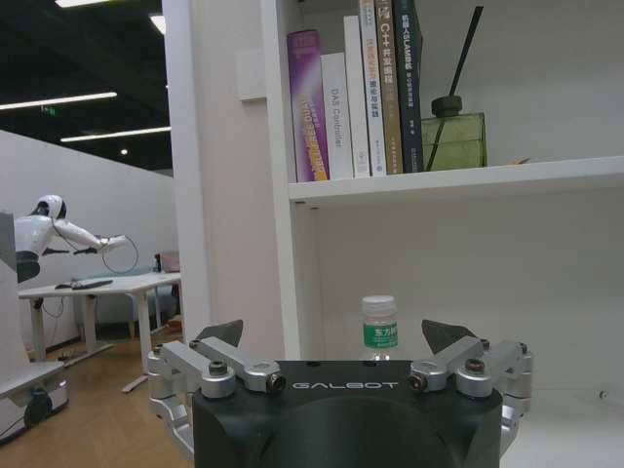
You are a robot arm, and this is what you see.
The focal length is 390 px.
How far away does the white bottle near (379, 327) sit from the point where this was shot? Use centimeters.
Roughly 44.9 cm from the viewpoint.
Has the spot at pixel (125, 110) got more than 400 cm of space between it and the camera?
Yes
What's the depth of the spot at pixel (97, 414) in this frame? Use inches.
91.0 in from the camera.
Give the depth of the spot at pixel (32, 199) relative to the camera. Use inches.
138.0 in, roughly.
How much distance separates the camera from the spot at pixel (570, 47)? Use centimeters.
Approximately 61.4 cm.
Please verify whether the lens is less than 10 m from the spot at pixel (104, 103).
Yes
